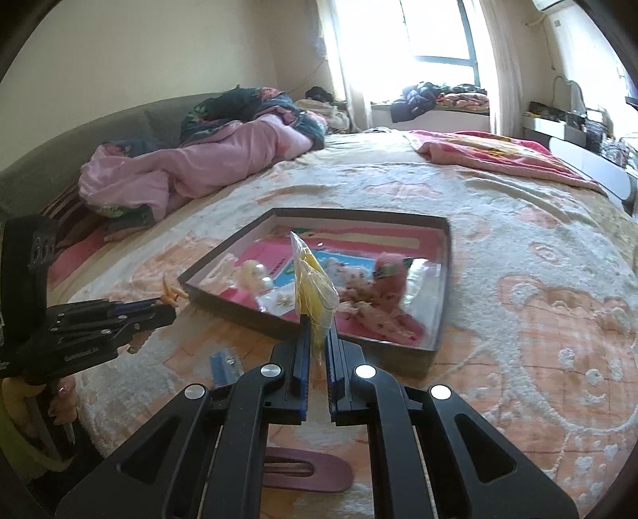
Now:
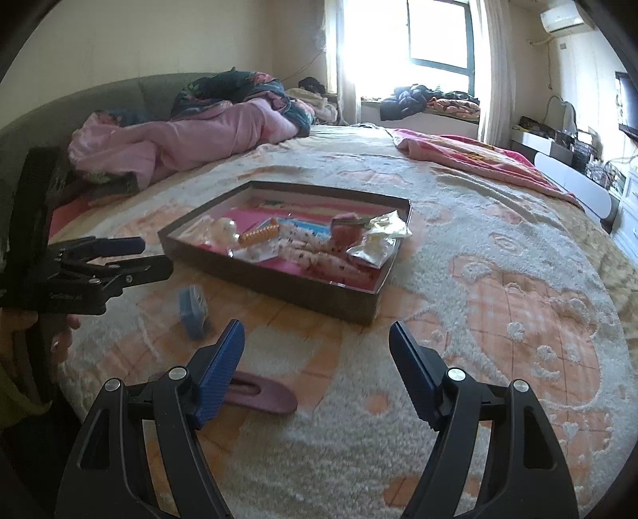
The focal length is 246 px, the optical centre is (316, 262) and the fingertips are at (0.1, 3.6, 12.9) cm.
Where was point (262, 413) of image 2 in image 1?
[316, 492]
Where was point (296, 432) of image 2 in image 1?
[354, 505]
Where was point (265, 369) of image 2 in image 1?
[316, 441]
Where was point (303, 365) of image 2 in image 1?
[357, 434]
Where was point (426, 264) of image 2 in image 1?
[474, 292]
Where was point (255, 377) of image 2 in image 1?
[307, 453]
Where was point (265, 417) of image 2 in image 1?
[320, 492]
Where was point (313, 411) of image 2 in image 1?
[371, 482]
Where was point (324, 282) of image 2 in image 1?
[378, 341]
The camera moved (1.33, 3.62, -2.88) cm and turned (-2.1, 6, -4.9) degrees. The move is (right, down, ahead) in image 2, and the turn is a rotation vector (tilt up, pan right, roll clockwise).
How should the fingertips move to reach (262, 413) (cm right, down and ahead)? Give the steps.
In image 1: (316, 492)
Lens distortion: too large to triangulate
Estimated depth: about 13.7 cm
Right of the camera: about -3.5 cm
Down from the camera: about 10.0 cm
Offset = (right, down, depth) - fingertips = (-3.5, 10.0, 13.7) - (0.1, 3.6, 12.9) = (-3.6, 6.4, 0.8) cm
If I closed now, would that point be between the fingertips? no
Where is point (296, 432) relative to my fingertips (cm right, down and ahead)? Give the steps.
In image 1: (354, 505)
Lens distortion: too large to triangulate
Estimated depth: about 12.6 cm
Right of the camera: about -1.2 cm
Down from the camera: about 10.6 cm
Offset = (right, down, depth) - fingertips = (-1.2, 10.6, 12.6) - (0.1, 3.6, 12.9) = (-1.3, 7.0, -0.3) cm
If I closed now, would that point be between the fingertips? no
